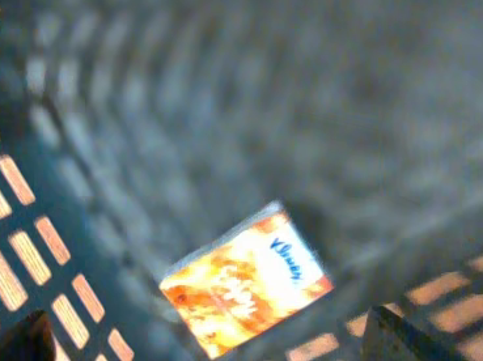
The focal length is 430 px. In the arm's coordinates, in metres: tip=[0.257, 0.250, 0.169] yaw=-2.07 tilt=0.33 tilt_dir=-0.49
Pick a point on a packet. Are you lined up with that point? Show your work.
Packet: pixel (244, 283)
Spot straight below the gripper: (210, 208)
Gap right in the picture ≈ 0.019 m
Gap up in the picture ≈ -0.034 m
Picture right, in the arm's axes = (cos(yaw), sin(yaw)) = (cos(-2.07), sin(-2.07)) = (-0.479, -0.878)
Picture up, in the arm's axes = (-sin(yaw), cos(yaw)) = (0.878, -0.479)
Move = gap right · picture right + gap up · picture up = 0.019 · (-0.479, -0.878) + (-0.034) · (0.878, -0.479) = (-0.039, 0.000) m
New position = tip + move = (0.257, 0.250) + (-0.039, 0.000) = (0.218, 0.250) m
Distance to move = √((-0.039)² + 0.000²) = 0.039 m
Lined up (within 0.02 m)? 0.039 ≥ 0.02, so no
